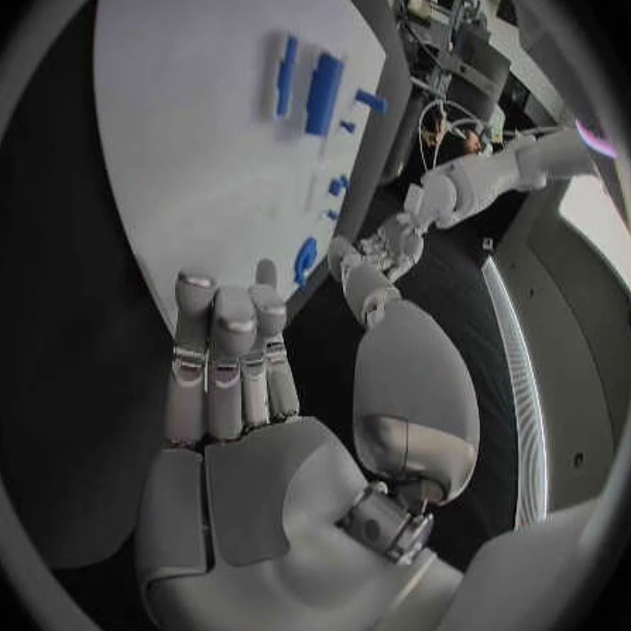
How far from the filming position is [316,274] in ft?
1.69

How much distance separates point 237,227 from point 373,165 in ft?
1.58

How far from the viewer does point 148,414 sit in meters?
0.15

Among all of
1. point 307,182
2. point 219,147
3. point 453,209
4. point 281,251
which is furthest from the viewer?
point 453,209

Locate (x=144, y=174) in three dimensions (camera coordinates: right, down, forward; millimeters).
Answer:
(-90, -61, 64)

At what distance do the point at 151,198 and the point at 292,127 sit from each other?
0.14 meters

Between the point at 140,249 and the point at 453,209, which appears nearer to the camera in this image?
the point at 140,249

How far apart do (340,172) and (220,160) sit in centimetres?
24.8

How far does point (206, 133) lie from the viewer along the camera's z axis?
0.08 metres

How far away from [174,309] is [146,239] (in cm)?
5.7

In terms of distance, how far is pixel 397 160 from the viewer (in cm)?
122.0

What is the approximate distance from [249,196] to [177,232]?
2.83 inches

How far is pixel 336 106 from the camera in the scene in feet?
0.56

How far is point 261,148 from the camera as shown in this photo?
0.13 metres

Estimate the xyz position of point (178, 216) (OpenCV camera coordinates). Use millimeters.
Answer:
(-89, -52, 97)

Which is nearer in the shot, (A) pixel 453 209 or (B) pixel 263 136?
(B) pixel 263 136

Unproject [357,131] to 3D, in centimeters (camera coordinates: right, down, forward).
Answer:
(7.8, -25.3, 26.5)

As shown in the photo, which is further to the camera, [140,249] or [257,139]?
[257,139]

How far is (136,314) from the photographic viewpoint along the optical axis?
0.324 feet

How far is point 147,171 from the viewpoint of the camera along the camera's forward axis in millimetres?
65

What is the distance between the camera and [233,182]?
12.7 cm

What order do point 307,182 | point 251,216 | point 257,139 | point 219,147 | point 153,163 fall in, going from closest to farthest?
point 153,163
point 219,147
point 257,139
point 251,216
point 307,182

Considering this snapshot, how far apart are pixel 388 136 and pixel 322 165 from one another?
16.77 inches
